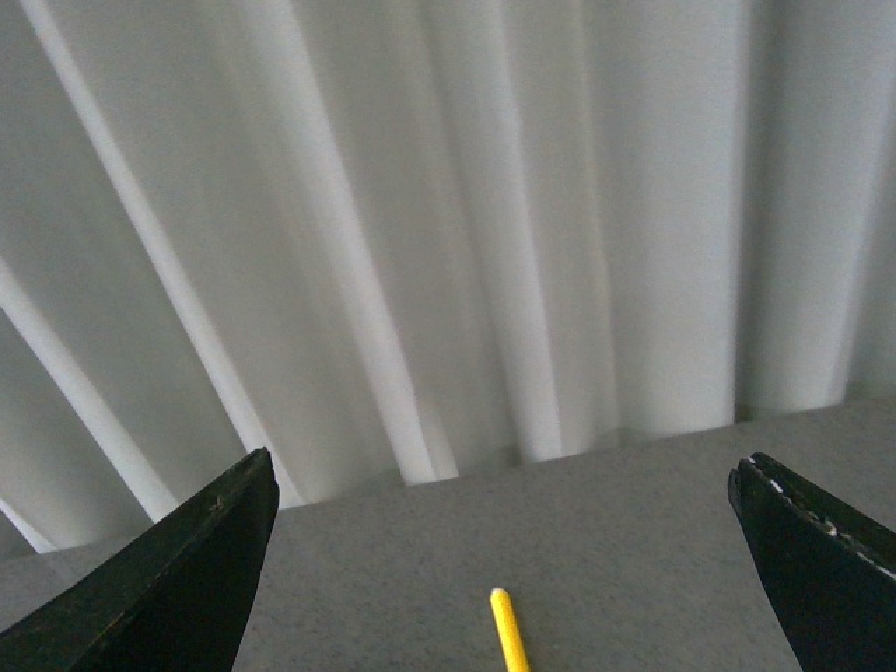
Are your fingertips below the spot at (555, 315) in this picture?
Yes.
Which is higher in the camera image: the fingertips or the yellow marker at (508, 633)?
The fingertips are higher in the camera image.
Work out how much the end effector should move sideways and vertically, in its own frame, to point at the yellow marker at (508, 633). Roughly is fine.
Move the gripper 4 centimetres to the right and 35 centimetres down.
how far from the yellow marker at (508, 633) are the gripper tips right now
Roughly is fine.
It measures 40 centimetres.
